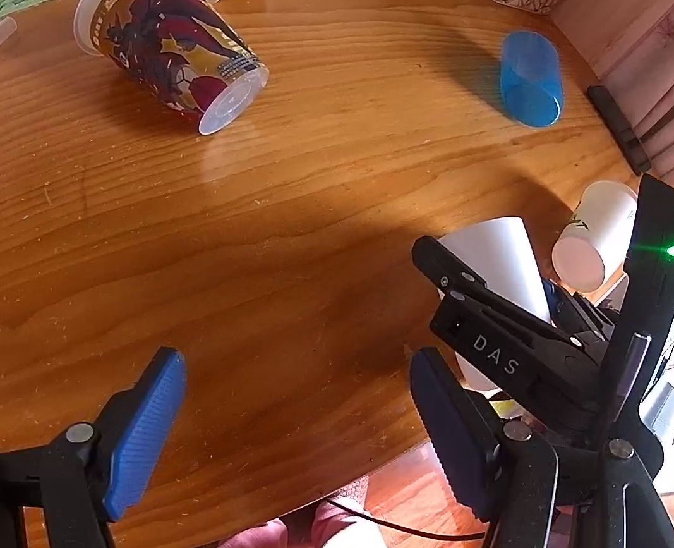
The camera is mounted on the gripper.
Depth to the point at (407, 299), please. Answer in centimeters. Answer in JSON. Answer: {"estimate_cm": 23.1}
Depth to the point at (595, 141), please. Answer in centimeters. Answer in JSON. Answer: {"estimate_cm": 39.3}
Depth to the point at (55, 60), please. Answer in centimeters. Answer in JSON. Answer: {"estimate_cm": 19.9}
Depth to the point at (178, 274), please. Answer in centimeters. Answer in JSON. Answer: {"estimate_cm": 19.1}
Depth to the point at (59, 202), please. Answer in centimeters. Answer in JSON. Answer: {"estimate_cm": 17.8}
Depth to the point at (353, 324), please. Answer in centimeters. Answer in JSON. Answer: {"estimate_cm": 21.5}
